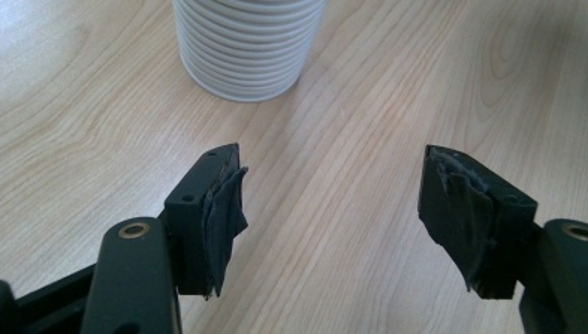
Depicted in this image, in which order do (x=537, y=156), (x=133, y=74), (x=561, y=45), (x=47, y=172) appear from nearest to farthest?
(x=47, y=172), (x=133, y=74), (x=537, y=156), (x=561, y=45)

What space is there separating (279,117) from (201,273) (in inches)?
4.74

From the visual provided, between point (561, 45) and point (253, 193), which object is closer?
point (253, 193)

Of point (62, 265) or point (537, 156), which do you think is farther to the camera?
point (537, 156)

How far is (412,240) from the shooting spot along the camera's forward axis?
172mm

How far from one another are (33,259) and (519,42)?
338mm

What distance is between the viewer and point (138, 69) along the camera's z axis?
0.572ft

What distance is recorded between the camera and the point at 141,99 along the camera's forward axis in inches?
6.64

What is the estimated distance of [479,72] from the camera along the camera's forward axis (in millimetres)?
230

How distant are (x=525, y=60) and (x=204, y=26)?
0.245 m

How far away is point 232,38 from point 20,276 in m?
0.129

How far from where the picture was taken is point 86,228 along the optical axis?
0.142 m

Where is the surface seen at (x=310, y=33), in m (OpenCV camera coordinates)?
(0.008, -0.064, 0.156)

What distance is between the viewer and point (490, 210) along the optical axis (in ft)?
0.220

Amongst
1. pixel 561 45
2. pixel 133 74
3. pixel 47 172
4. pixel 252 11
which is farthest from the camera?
pixel 561 45

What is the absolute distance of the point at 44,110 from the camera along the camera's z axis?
157 millimetres

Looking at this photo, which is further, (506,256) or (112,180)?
(112,180)

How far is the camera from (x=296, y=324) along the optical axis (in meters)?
0.146

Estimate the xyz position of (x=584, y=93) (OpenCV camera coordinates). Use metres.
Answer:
(0.226, -0.057, 0.246)

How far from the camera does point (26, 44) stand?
167 millimetres

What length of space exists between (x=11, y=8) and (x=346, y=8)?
0.639ft

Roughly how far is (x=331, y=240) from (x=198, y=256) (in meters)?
0.100

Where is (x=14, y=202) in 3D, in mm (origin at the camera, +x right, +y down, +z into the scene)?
(-120, 15, 140)
